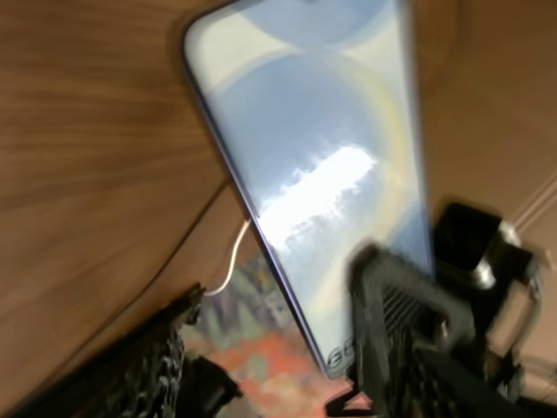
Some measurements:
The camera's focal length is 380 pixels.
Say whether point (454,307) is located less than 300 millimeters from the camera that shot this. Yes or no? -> Yes.
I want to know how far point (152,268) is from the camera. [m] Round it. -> Maybe 0.45 meters.
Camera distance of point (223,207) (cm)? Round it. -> Depth: 52 centimeters.
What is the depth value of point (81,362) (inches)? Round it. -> It's roughly 18 inches from the lens.
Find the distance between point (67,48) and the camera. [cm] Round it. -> Depth: 19 centimeters.
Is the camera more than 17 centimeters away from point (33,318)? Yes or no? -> Yes.
